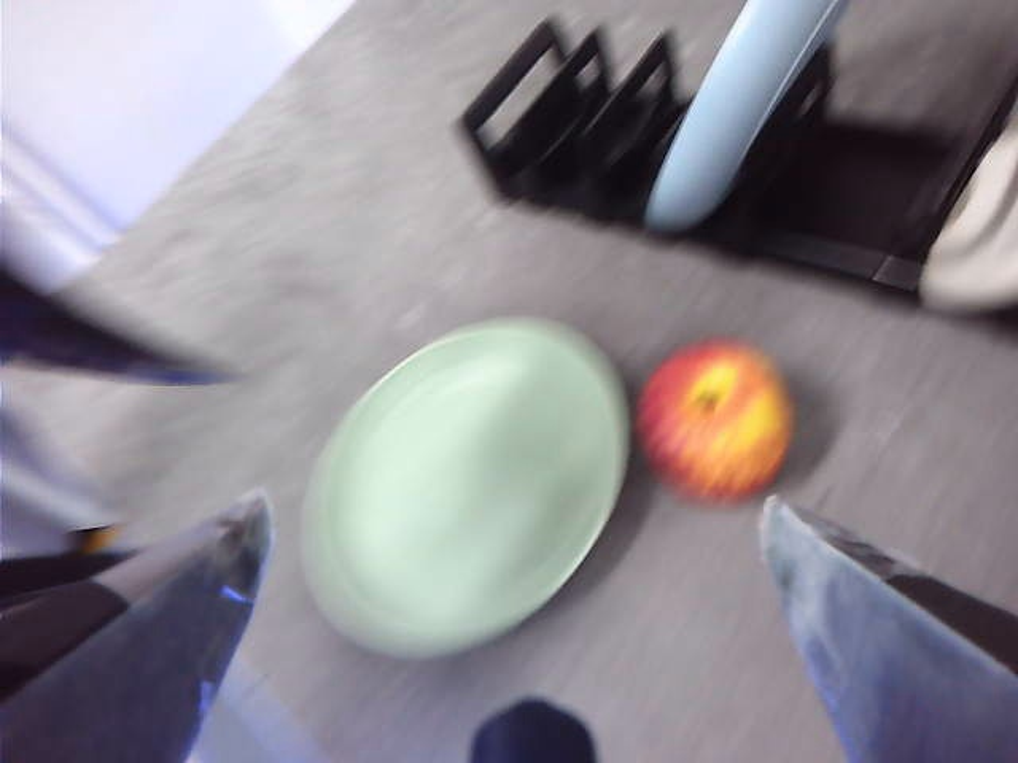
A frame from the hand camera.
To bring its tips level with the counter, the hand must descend 24.6 centimeters.
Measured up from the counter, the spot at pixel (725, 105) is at 14.5 centimeters.
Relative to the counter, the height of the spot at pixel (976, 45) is 0.0 centimeters.
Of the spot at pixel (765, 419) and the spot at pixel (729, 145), the spot at pixel (729, 145) is higher.
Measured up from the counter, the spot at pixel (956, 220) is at 2.0 centimeters.
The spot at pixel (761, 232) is 1.8 centimeters above the counter.
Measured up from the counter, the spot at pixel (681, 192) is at 8.7 centimeters.
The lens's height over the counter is 36.2 centimeters.
